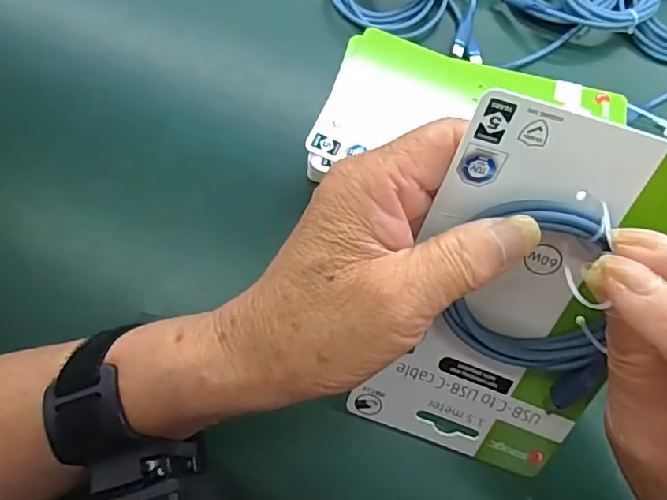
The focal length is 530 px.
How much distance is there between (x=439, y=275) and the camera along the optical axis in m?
0.20

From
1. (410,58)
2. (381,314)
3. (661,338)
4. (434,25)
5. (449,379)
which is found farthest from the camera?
(434,25)

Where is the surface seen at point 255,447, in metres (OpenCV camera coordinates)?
(-0.048, 0.115, 0.337)

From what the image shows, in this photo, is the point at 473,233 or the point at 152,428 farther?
the point at 152,428

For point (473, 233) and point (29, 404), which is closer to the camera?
point (473, 233)

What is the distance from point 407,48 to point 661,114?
18.3 cm

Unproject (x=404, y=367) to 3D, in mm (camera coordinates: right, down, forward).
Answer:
(33, 55, 270)

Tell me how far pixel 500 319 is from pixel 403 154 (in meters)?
0.09

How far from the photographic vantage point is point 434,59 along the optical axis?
0.34 meters

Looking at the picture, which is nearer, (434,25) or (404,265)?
(404,265)

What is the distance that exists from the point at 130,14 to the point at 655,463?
42.7 centimetres

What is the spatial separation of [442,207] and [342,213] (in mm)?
49

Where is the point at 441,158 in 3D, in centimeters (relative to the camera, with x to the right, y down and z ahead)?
(4.2, -3.6, 20.6)

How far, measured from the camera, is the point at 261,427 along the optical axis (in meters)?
0.34

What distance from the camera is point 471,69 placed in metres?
0.34

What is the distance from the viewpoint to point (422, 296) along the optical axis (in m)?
0.19

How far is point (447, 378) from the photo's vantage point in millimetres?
270

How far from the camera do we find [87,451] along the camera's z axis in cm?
22.4

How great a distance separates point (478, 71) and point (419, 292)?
0.21 m

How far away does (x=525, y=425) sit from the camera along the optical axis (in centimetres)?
27.4

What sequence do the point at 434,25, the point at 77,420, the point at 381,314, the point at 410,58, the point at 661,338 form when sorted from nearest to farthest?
the point at 661,338 < the point at 381,314 < the point at 77,420 < the point at 410,58 < the point at 434,25

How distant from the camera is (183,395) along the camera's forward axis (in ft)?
0.70

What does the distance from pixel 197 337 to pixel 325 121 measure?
0.17 metres
